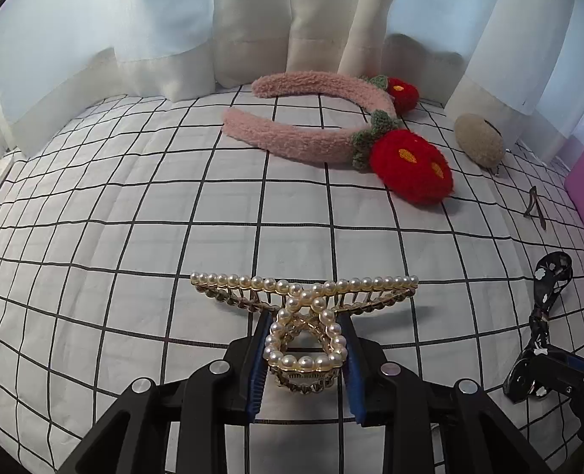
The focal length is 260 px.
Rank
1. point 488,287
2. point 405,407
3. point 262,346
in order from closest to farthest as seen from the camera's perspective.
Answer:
point 405,407, point 262,346, point 488,287

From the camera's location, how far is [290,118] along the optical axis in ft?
0.80

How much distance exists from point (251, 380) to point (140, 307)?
99 millimetres

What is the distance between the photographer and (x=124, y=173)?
7.72 inches

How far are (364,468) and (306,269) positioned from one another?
121mm

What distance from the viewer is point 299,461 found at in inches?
3.70

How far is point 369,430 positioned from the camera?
0.340ft

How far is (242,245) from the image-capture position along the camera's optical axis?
0.16m

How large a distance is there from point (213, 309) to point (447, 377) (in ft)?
0.47

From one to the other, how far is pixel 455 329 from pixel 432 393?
9.0 centimetres

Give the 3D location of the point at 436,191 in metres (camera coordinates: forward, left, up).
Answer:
(0.169, -0.105, 0.035)

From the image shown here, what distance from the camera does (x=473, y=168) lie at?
225mm

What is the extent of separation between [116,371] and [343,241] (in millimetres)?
164

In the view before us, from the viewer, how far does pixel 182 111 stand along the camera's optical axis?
249mm

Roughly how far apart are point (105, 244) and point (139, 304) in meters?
0.06

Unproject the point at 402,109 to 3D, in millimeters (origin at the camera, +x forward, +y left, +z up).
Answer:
(251, -122, 146)

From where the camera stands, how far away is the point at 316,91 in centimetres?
27.2

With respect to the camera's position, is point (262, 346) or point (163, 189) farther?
point (163, 189)

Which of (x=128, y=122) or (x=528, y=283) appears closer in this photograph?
(x=528, y=283)

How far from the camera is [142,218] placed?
0.559 feet

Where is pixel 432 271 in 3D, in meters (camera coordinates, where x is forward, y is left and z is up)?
(0.156, -0.093, -0.022)

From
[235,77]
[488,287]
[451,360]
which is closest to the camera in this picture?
[451,360]

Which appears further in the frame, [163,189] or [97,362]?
[163,189]
